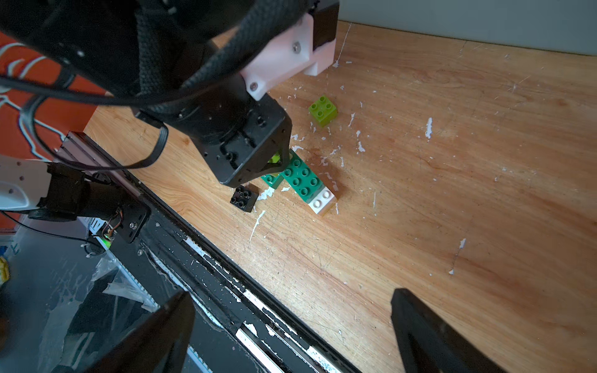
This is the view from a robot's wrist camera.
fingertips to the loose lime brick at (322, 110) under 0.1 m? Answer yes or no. no
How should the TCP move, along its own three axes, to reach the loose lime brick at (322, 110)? right 0.043 m / up 0.037 m / forward 0.261 m
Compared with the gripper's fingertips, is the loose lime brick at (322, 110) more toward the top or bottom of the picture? top
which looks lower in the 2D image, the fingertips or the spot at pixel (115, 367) the spot at pixel (115, 367)
